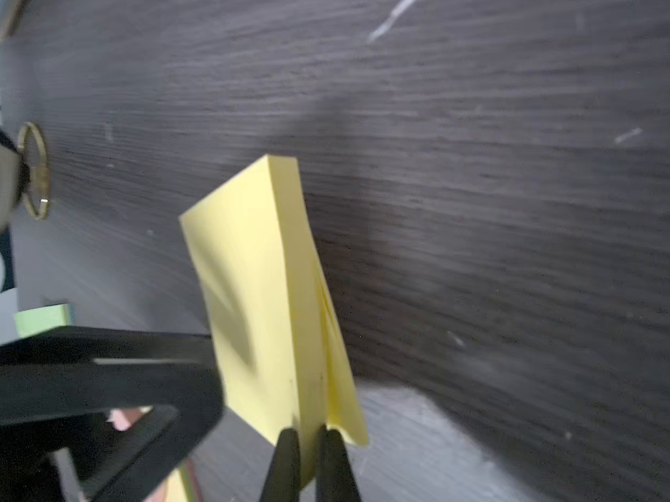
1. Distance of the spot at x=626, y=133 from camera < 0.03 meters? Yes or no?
No.
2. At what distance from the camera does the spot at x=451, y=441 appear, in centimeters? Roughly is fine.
About 11 centimeters.
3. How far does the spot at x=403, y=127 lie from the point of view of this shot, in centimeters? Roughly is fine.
About 10 centimeters.
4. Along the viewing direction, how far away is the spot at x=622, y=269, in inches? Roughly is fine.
About 3 inches.
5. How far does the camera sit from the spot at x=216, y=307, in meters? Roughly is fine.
About 0.13 meters.
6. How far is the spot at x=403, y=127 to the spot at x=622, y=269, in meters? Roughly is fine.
About 0.06 meters.
